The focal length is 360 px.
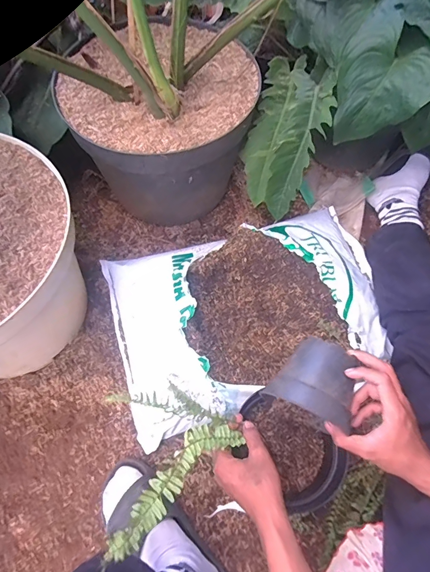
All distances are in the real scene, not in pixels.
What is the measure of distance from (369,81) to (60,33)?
74.2 cm

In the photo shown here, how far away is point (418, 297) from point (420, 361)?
14.6 centimetres

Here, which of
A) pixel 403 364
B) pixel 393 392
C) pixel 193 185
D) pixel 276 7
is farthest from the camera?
pixel 193 185

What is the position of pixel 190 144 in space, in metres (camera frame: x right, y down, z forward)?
(-0.040, -0.235, 0.595)

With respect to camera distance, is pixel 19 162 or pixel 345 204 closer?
pixel 19 162

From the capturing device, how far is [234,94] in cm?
64.6

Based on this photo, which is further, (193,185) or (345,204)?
(345,204)

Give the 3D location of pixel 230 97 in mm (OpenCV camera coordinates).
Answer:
(28, -338, 643)

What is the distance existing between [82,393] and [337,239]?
595 mm

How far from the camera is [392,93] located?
55.1cm

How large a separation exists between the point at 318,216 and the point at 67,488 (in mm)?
722

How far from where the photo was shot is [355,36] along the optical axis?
1.772ft

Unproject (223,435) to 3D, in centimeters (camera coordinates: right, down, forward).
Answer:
(1.2, 19.8, 47.6)

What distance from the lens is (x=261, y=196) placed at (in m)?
0.76

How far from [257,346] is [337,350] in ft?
0.79

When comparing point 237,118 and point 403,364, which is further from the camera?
point 237,118

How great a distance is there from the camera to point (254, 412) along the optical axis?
0.60 meters

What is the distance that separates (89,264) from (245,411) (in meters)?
0.47

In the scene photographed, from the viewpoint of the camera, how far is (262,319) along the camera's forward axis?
735mm

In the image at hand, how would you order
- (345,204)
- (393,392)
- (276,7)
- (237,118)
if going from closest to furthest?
(393,392) → (276,7) → (237,118) → (345,204)

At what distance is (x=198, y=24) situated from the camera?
2.446 feet

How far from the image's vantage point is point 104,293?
2.557 feet

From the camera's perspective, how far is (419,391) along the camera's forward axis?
1.686 feet
